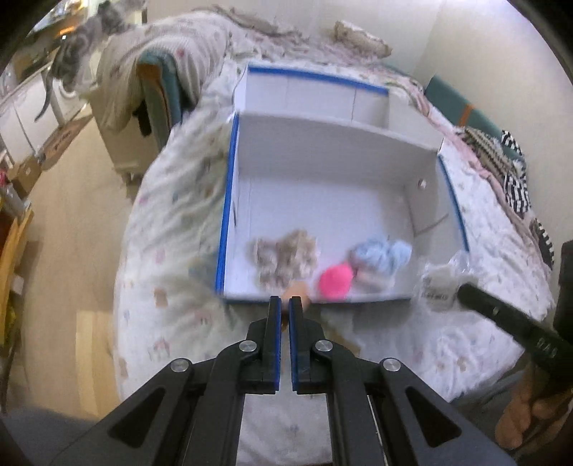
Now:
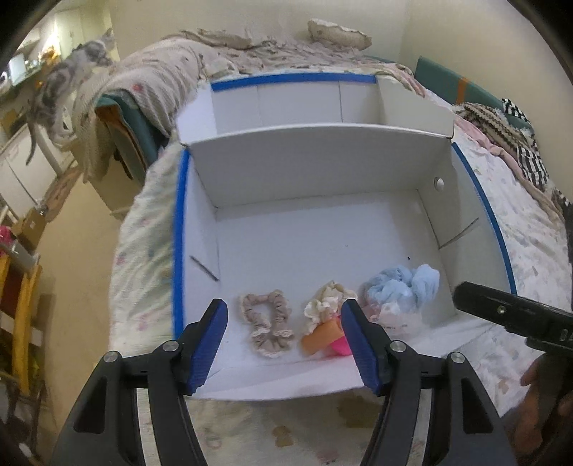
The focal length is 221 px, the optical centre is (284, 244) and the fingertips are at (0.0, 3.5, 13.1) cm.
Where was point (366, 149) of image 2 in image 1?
[368, 145]
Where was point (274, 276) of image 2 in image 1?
[282, 229]
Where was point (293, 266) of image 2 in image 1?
[298, 225]
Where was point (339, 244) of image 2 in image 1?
[336, 214]
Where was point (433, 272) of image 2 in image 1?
[407, 247]
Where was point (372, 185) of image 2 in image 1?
[368, 175]
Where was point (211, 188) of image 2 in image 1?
[243, 152]
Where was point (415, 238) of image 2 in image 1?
[396, 223]
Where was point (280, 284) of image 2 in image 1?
[286, 236]
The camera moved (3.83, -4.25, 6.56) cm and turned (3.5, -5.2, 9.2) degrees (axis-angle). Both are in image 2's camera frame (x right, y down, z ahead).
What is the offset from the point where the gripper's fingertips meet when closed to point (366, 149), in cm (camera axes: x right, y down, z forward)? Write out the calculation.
Same point in image 1: (368, 145)
Lens distortion: too large to triangulate
Depth by eye ≈ 23.3 cm
Right of the camera ≈ 9.7 cm
Down from the camera ≈ -11.3 cm
Offset = (right, down, depth) - fingertips = (9.7, -11.3, 23.3) - (0.0, 3.5, 13.1) = (9.7, -14.8, 10.2) cm
Is that point where the fingertips would close? no
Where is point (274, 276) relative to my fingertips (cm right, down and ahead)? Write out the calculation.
Same point in image 1: (282, 229)
Lens distortion: small
With the camera's turn undone = (282, 229) rotated by (-3.5, 5.2, -9.2) degrees = (301, 241)
Shift in y = 241 - 276 = -35 px
Pixels from centre = 241 - 244 = -3 px
Depth = (focal length · move down - pixels from centre · move ahead) / shift = (221 · (-4.25) - (-3) · 6.56) / (-35) = (-939.25 - (-19.68)) / (-35) = -919.57 / (-35) = 26.3 cm
Right of the camera = (x - centre x) · depth / focal length = (274 - 284) · 26.3 / 221 = -1.2 cm
Down from the camera = (y - centre y) · depth / focal length = (276 - 244) · 26.3 / 221 = 3.8 cm
Offset = (right, down, depth) - fingertips = (-1.2, 3.8, 26.3) - (0.0, 3.5, 13.1) = (-1.2, 0.3, 13.2) cm
Is that point where the fingertips would close? no
